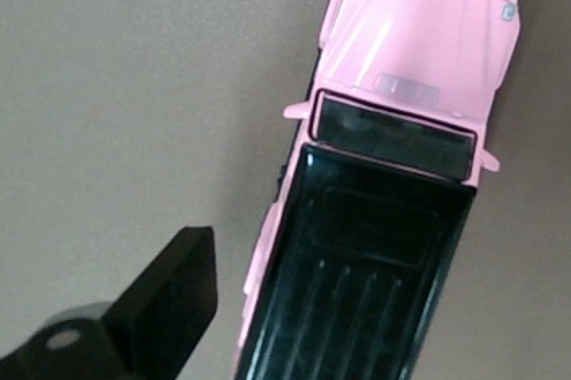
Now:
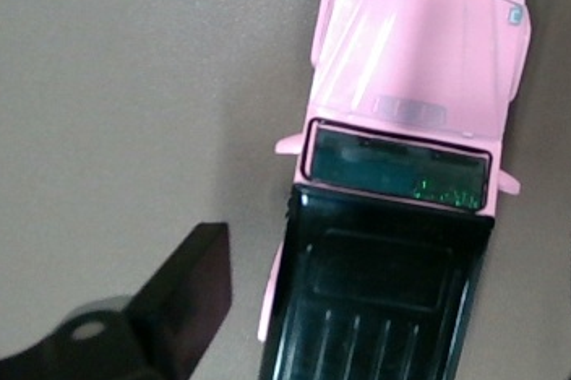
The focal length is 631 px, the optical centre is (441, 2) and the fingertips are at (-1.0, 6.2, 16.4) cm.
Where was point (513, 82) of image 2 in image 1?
[500, 72]
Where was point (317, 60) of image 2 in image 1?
[326, 38]
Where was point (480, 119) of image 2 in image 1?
[469, 102]
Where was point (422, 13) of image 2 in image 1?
[426, 3]
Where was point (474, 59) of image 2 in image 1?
[468, 48]
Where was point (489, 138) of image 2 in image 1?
[475, 120]
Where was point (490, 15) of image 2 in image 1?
[486, 10]
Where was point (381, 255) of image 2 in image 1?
[374, 213]
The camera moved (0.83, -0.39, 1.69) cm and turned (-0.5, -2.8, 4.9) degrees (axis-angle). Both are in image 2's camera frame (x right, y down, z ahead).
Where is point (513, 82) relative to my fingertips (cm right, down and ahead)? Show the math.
Same point in image 1: (500, 72)
Lens distortion: small
Without the rotation = (500, 72) rotated by (0.5, 2.8, -4.9) degrees = (537, 60)
Shift in x = 537 − 513 = 24 px
Pixels from centre = 537 − 441 = 96 px
Depth = (focal length × move right − pixels from centre × move ahead) ÷ shift = (631 × 0.83 − 96 × 1.69) ÷ 24 = (523.73 − 162.24) ÷ 24 = 361.49 ÷ 24 = 15.1 cm
Right of the camera = (x − centre x) × depth ÷ focal length = (513 − 441) × 15.1 ÷ 631 = 1.7 cm
Down from the camera = (y − centre y) × depth ÷ focal length = (82 − 2) × 15.1 ÷ 631 = 1.9 cm
Offset = (right, down, depth) − fingertips = (1.7, 1.9, 15.1) − (-1.0, 6.2, 16.4) = (2.7, -4.3, -1.3) cm
Would the fingertips close on that exact spot? no
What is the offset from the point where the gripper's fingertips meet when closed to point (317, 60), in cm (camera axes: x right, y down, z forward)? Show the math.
Same point in image 1: (326, 38)
Lens distortion: small
Without the rotation = (326, 38) rotated by (0.5, 2.8, -4.9) degrees = (361, 41)
Shift in x = 361 − 317 = 44 px
Pixels from centre = 361 − 441 = -80 px
Depth = (focal length × move right − pixels from centre × move ahead) ÷ shift = (631 × 0.83 − (-80) × 1.69) ÷ 44 = (523.73 − (-135.2)) ÷ 44 = 658.93 ÷ 44 = 15.0 cm
Right of the camera = (x − centre x) × depth ÷ focal length = (317 − 441) × 15.0 ÷ 631 = -2.9 cm
Down from the camera = (y − centre y) × depth ÷ focal length = (60 − 2) × 15.0 ÷ 631 = 1.4 cm
Offset = (right, down, depth) − fingertips = (-2.9, 1.4, 15.0) − (-1.0, 6.2, 16.4) = (-1.9, -4.8, -1.4) cm
Would the fingertips close on that exact spot? no
